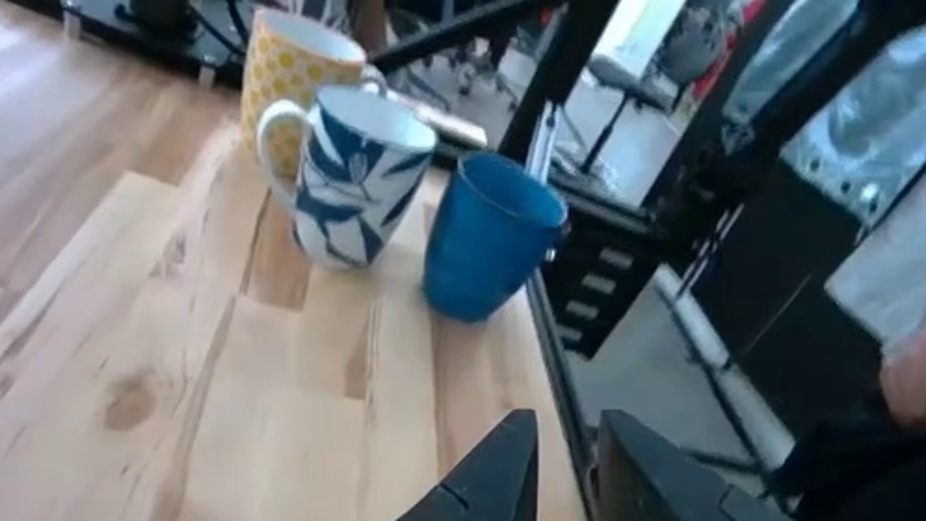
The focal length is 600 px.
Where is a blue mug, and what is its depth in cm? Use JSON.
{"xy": [488, 235], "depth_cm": 40.9}
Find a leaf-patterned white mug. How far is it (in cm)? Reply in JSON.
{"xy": [356, 175], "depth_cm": 38.7}
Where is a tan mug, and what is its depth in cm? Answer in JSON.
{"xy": [294, 67], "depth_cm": 44.6}
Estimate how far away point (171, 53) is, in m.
0.536
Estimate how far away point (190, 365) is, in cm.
31.6
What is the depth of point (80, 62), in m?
0.488
